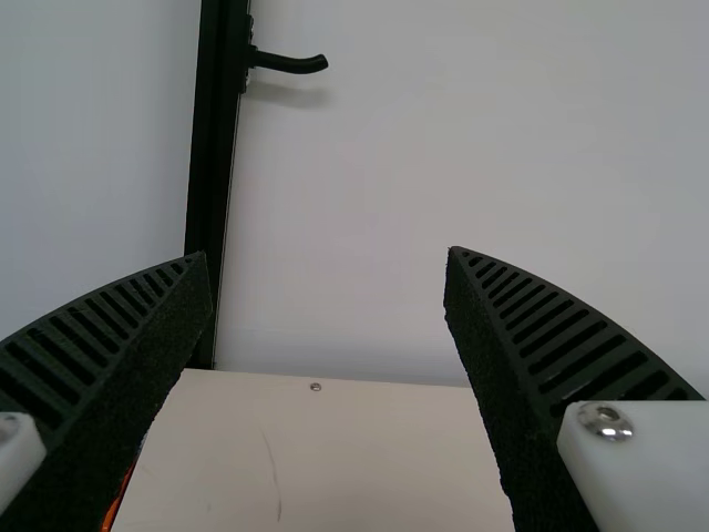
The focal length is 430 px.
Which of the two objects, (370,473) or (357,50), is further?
(357,50)

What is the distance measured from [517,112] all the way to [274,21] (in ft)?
1.06

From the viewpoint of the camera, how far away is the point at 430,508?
40.8cm

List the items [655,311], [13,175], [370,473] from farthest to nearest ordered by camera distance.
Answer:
[655,311] → [13,175] → [370,473]

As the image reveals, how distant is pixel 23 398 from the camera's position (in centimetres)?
7.6

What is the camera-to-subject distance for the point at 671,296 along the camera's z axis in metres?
0.66

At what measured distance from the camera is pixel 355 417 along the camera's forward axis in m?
0.50

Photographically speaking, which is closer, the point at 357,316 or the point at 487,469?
the point at 487,469

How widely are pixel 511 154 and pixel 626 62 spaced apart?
0.627 feet

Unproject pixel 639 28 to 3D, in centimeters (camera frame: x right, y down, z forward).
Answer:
(36.8, -29.8, 55.3)

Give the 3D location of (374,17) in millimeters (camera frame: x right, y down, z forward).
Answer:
(24, -288, 511)

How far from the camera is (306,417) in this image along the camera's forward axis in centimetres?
48.6

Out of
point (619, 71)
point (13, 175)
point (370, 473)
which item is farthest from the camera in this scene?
point (619, 71)

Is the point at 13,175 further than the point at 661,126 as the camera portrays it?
No

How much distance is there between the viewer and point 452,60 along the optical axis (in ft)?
1.75

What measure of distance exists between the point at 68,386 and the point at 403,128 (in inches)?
20.37

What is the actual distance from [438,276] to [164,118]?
0.40 metres

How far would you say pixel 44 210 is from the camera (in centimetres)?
50.9

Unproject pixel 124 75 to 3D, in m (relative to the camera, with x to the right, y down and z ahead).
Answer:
(-0.261, -0.208, 0.486)

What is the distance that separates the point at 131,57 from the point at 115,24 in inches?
1.37

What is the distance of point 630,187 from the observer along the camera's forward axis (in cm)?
60.6

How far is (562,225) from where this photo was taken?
0.61 m

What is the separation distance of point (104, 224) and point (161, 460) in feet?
0.95
